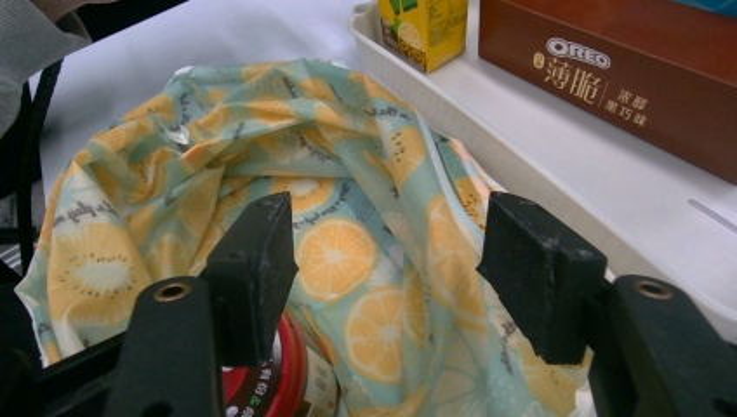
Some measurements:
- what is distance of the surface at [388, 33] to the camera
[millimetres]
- About 320 mm.
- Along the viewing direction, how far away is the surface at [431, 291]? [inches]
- That's 5.0 in.
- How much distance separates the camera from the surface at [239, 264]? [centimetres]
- Close to 6.8 cm.
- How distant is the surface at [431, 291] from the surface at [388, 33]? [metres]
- Roughly 0.261 m.
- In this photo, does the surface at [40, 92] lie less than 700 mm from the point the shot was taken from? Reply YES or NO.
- YES
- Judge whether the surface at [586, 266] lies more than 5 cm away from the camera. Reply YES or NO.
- YES
